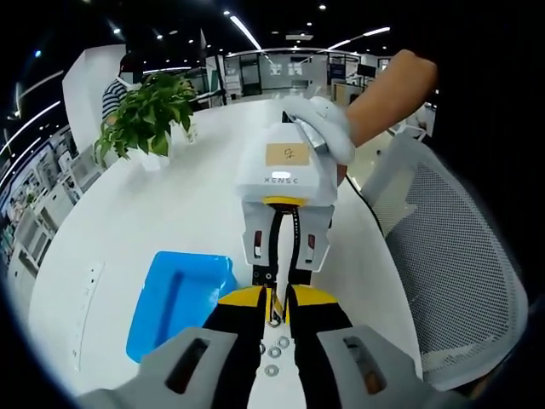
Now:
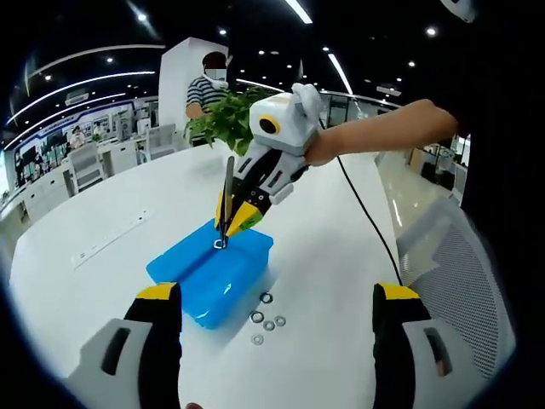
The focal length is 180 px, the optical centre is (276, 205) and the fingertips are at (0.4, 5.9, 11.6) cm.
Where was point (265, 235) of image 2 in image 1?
[215, 255]
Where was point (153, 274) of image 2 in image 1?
[133, 354]
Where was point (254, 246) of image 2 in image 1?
[209, 269]
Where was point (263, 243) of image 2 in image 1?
[216, 263]
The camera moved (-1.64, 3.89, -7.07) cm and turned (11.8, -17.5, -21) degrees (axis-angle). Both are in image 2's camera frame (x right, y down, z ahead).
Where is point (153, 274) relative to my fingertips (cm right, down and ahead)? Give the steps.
In image 1: (133, 354)
Lens distortion: too large to triangulate
Depth by eye ≈ 19.6 cm
Right of the camera ≈ -17.2 cm
Down from the camera ≈ 9.8 cm
From the fingertips = (right, down, depth) − fingertips = (-17.2, 9.8, 19.6) − (0.4, 5.9, 11.6) = (-17.6, 3.9, 8.0) cm
Between the fingers? no
